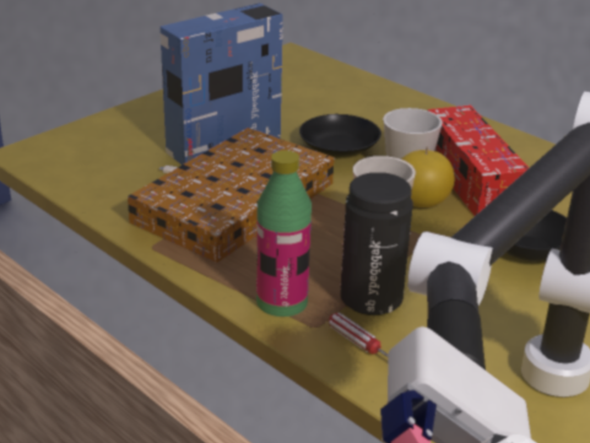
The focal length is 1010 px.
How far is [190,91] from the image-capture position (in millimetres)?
1407

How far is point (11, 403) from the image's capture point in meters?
0.814

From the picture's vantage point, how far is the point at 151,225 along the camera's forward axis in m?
1.302

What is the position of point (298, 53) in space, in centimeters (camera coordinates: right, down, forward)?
(0.6, -30.3, 183.8)

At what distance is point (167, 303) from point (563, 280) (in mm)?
1577

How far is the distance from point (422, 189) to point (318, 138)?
256 mm

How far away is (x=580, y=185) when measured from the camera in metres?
0.970

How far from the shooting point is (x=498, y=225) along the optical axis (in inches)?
34.47

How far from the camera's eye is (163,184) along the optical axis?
1.333 meters

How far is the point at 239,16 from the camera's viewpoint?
4.700ft

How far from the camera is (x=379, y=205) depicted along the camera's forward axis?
1091 mm

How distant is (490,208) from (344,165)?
0.603 m

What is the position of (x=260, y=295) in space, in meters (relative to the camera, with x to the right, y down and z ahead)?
(-0.040, 0.085, 1.164)

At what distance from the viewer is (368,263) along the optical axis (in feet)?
3.700

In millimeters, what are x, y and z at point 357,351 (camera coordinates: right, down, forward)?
(68, 143, 1115)
